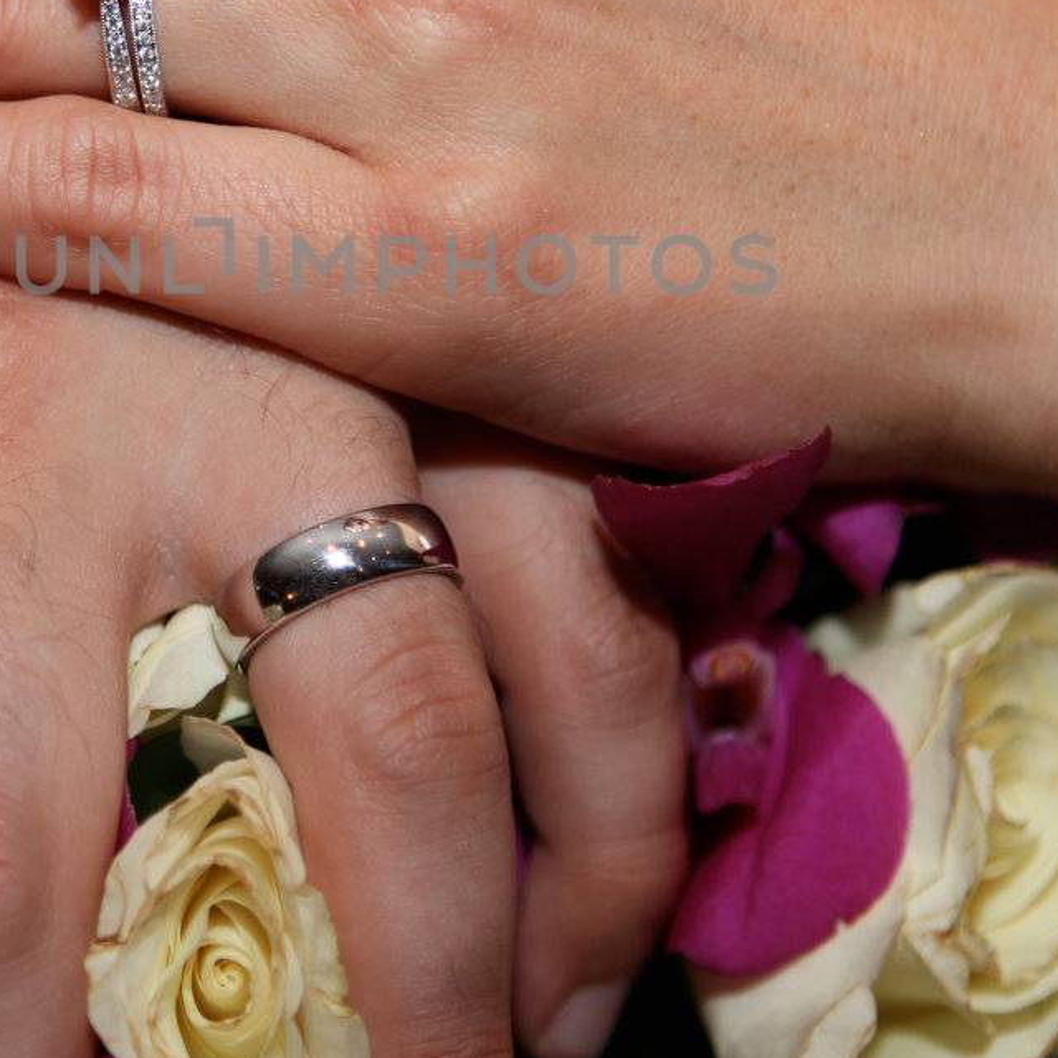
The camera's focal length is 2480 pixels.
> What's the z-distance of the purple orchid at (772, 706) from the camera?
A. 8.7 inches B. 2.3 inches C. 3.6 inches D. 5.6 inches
A.
